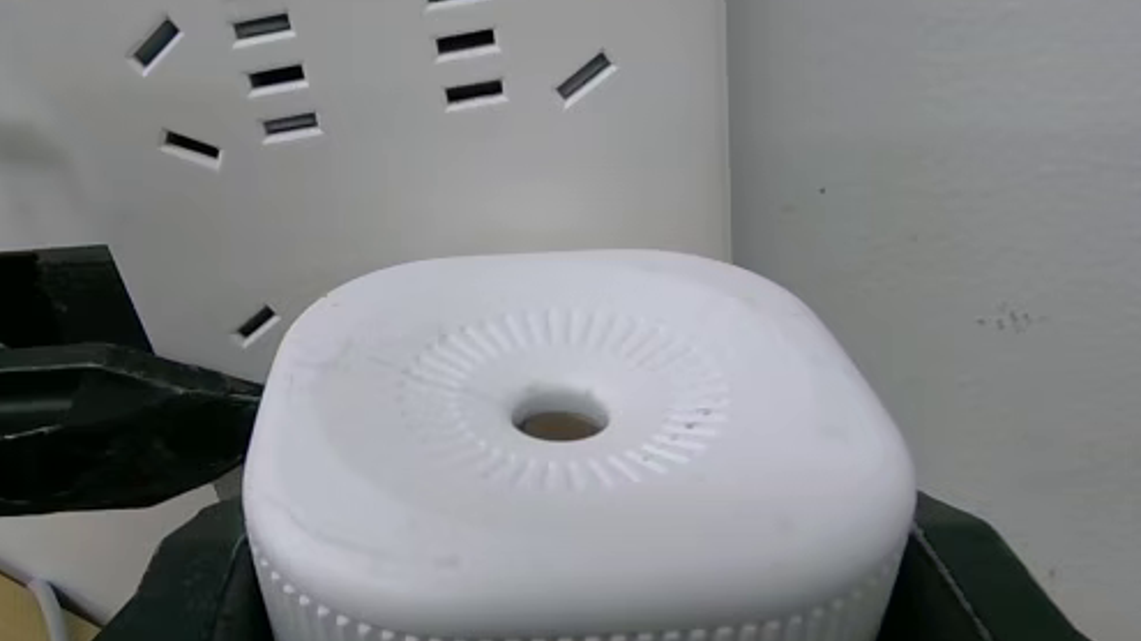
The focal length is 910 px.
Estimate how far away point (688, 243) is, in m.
0.12
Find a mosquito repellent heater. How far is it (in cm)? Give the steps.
Position in the image: (568, 524)
Endpoints: (266, 606), (888, 606)
Apparent size = 888 - 266 = 622 px
Physical size ≈ 5.0 cm
Distance = focal length · physical size / apparent size = 910 · 5.0 / 622 = 7.3 cm
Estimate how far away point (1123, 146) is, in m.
0.13
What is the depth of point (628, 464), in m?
0.07
